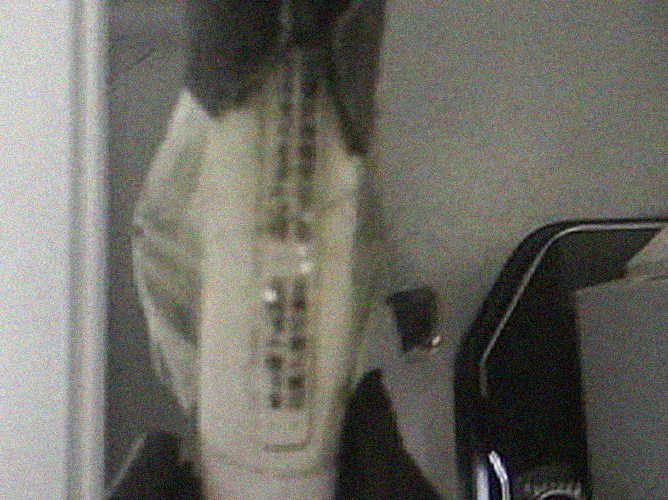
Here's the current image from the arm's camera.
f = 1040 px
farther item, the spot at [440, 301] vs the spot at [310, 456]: the spot at [440, 301]
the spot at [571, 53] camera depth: 1.130 m
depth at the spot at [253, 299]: 0.101 m
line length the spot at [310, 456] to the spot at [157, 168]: 0.034 m
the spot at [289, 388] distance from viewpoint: 0.103 m
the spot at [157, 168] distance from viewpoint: 0.109 m
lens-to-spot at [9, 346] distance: 0.357 m
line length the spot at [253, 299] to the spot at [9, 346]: 0.278 m
